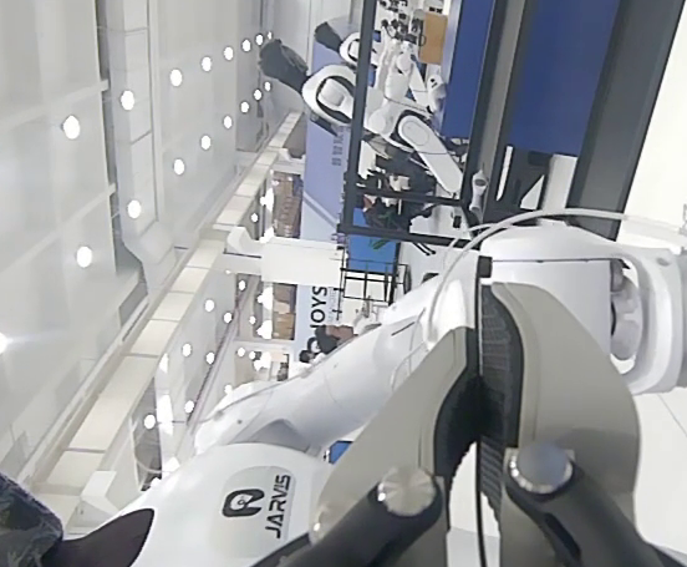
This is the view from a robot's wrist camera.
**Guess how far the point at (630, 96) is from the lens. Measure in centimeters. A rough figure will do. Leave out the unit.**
135

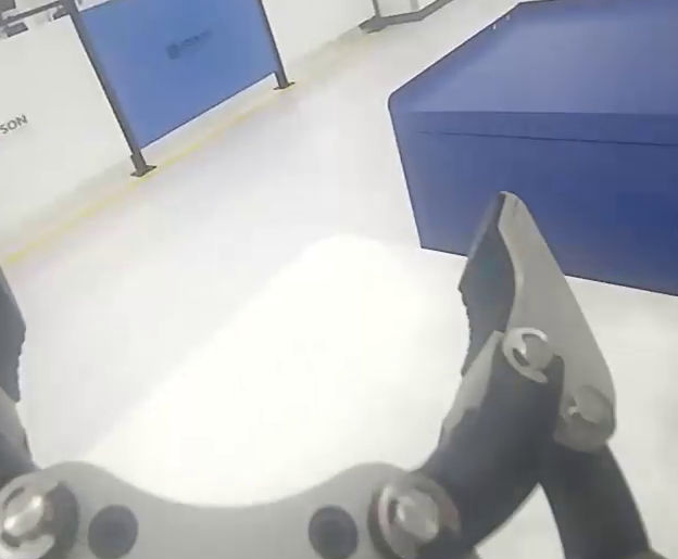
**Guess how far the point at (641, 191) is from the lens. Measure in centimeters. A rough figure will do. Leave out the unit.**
52

